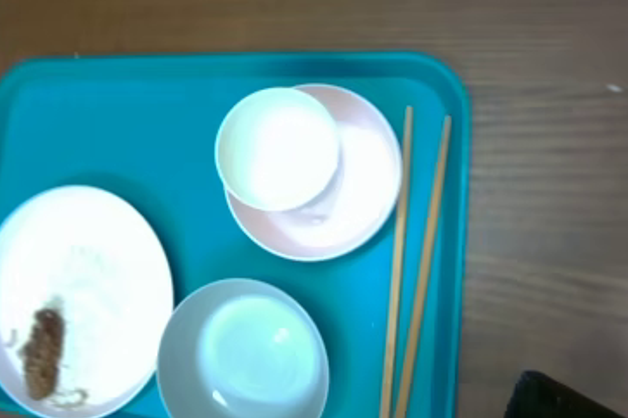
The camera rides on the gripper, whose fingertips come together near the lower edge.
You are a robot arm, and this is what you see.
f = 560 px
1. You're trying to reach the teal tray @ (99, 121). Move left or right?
left
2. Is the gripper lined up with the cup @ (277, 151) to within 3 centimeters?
no
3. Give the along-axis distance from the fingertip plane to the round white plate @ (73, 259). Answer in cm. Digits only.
33.4
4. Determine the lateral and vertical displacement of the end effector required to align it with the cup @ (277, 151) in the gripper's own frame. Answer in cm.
right by 2.4 / down by 4.7
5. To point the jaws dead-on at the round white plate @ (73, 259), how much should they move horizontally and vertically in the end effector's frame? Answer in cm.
left by 13.9 / down by 17.5
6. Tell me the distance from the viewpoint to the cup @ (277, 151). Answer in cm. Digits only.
34.3
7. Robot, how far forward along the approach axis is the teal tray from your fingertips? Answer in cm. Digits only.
40.6
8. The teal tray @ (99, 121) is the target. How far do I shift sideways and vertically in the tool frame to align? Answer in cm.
left by 12.3 / down by 7.6
